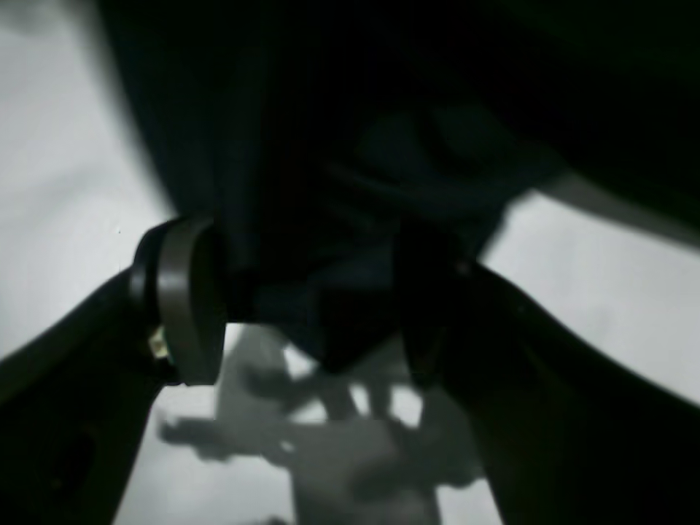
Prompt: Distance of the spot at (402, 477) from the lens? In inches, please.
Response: Seen from the camera, the spot at (402, 477) lies at a depth of 7.4 in.

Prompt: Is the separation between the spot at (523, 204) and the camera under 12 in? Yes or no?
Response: Yes.

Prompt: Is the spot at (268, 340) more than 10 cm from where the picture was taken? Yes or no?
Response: Yes.

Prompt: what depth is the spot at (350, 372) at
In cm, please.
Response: Relative to the camera, the spot at (350, 372) sits at a depth of 19.1 cm.

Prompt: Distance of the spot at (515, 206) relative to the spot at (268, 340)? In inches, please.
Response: The spot at (268, 340) and the spot at (515, 206) are 5.0 in apart.

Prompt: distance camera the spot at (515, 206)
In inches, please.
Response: The distance from the camera to the spot at (515, 206) is 7.1 in.

